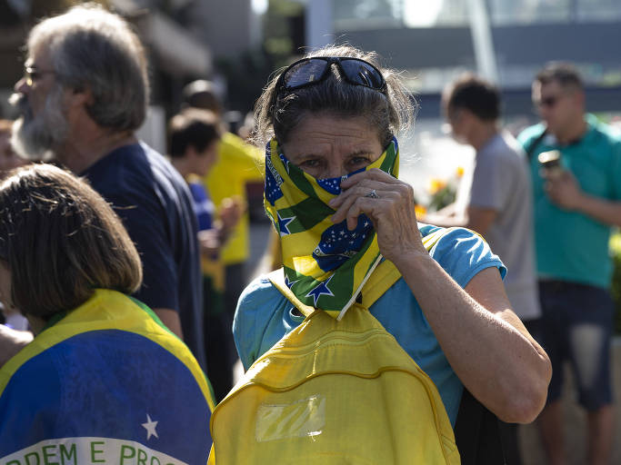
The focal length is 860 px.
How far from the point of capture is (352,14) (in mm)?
6908

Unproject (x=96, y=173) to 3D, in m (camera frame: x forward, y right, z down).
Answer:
(2.85, -0.71, -0.20)

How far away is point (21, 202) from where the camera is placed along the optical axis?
2.17 metres

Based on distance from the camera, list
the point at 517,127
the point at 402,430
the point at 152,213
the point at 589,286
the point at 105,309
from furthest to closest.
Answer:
the point at 517,127 → the point at 589,286 → the point at 152,213 → the point at 105,309 → the point at 402,430

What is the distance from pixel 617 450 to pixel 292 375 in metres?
4.39

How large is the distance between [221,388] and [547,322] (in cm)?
200

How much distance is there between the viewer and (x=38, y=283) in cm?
212

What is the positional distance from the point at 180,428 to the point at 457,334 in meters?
0.83

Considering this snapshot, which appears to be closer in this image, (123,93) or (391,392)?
(391,392)

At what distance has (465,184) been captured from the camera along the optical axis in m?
4.72

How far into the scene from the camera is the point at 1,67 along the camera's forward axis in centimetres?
1383

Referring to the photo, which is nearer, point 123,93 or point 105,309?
point 105,309

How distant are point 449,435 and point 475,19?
234 inches

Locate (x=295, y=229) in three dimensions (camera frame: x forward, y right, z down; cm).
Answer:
(188, -3, -1)

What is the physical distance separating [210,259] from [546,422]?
2328 mm

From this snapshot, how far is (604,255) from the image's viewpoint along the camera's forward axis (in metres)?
5.09

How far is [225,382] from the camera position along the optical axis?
207 inches

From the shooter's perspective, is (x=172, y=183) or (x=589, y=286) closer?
(x=172, y=183)

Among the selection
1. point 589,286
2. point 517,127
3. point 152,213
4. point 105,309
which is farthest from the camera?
point 517,127

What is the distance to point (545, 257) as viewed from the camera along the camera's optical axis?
5154 mm

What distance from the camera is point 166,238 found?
2.80m

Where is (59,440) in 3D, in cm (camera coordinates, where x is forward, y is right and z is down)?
(190, -56, 46)

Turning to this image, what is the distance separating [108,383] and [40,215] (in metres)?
0.46
